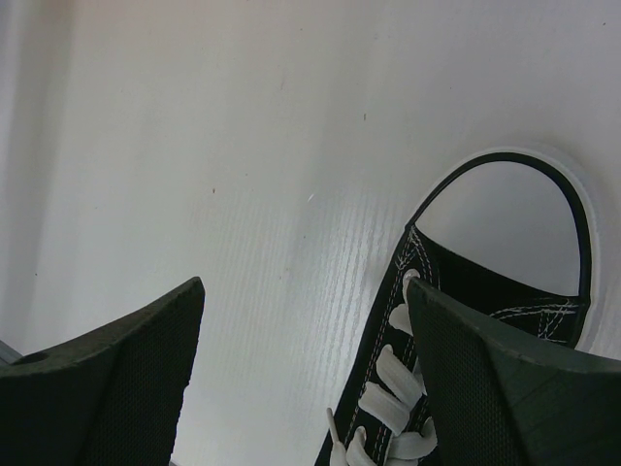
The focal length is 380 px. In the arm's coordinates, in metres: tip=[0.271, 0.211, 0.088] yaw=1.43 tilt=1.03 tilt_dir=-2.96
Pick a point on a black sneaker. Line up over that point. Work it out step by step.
Black sneaker: at (501, 238)
Going straight down, the gripper lands at: (369, 279)
Error right in the picture ~ 0.070 m
Error up in the picture ~ 0.018 m
Picture right, in the arm's axes = (cos(yaw), sin(yaw)) = (cos(1.43), sin(1.43)) = (0.140, 0.990)
Picture up, in the arm's axes = (-sin(yaw), cos(yaw)) = (-0.990, 0.140)
Move = error right * picture right + error up * picture up = 0.070 * (0.140, 0.990) + 0.018 * (-0.990, 0.140) = (-0.008, 0.072) m
New position = tip + move = (0.271, 0.211) + (-0.008, 0.072) = (0.263, 0.283) m
Distance to move = sqrt((-0.008)**2 + 0.072**2) = 0.072 m
Lined up before moving (within 0.02 m)? 0.072 >= 0.02, so no
